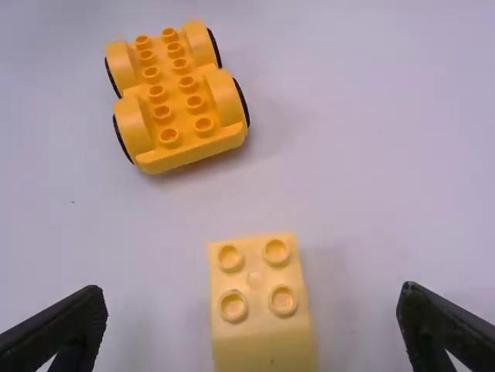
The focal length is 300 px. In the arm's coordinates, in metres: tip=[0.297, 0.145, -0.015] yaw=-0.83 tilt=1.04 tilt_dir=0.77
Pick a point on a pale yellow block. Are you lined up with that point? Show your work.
Pale yellow block: at (259, 280)
Going straight down, the gripper lands at: (250, 301)
Gap right in the picture ≈ 0.003 m
Gap up in the picture ≈ 0.007 m
Picture right, in the arm's axes = (cos(yaw), sin(yaw)) = (cos(-0.83), sin(-0.83)) = (0.675, -0.738)
Picture up, in the arm's axes = (-sin(yaw), cos(yaw)) = (0.738, 0.675)
Move = gap right × picture right + gap up × picture up = 0.003 × (0.675, -0.738) + 0.007 × (0.738, 0.675) = (0.007, 0.003) m
New position = tip + move = (0.297, 0.145) + (0.007, 0.003) = (0.304, 0.148) m
Length of the move = √(0.007² + 0.003²) = 0.008 m
Lined up (within 0.02 m)? 0.008 < 0.02, so yes
